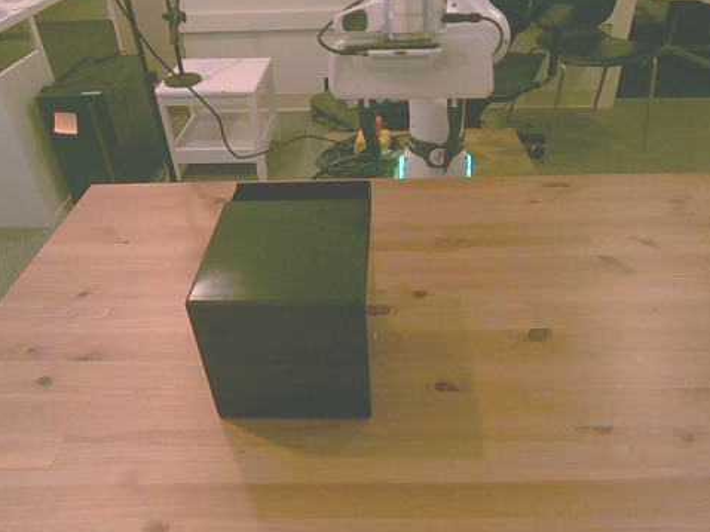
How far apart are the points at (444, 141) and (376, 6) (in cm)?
18.1
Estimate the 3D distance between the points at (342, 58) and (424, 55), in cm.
9.8
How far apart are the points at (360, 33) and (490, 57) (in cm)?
15.2
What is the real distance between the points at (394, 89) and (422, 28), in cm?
8.3
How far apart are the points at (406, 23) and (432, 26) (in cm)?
3.1
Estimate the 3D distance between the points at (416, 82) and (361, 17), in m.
0.10
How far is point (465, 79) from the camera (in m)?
0.68
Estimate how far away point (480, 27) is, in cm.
66.1
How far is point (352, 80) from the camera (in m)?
0.71
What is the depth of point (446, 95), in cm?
68.8
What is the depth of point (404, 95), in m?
0.70
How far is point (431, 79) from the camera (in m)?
0.68
